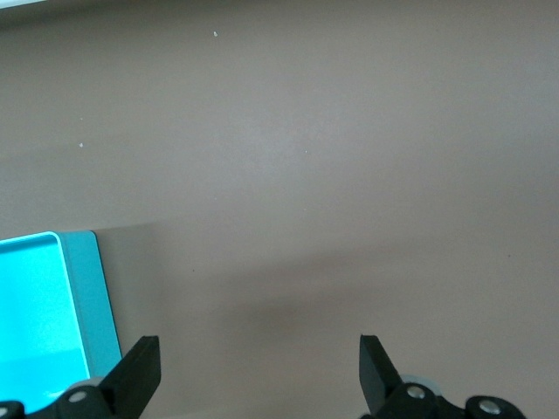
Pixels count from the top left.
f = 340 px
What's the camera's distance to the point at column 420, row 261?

0.557 meters.

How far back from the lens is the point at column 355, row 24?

0.529 meters from the camera.

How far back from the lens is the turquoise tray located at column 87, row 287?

Roughly 0.508 meters.

